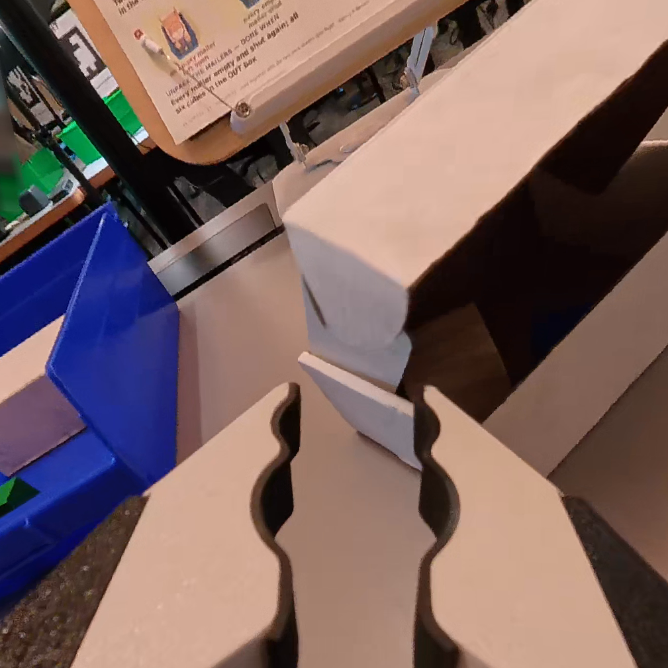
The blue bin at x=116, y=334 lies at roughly 350 millimeters from the camera.
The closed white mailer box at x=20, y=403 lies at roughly 415 millimeters from the camera.
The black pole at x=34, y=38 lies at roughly 796 millimeters from the camera.
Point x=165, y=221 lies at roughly 924 millimeters from the camera.
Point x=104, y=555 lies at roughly 79 millimeters from the camera.
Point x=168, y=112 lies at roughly 472 millimeters from the camera.
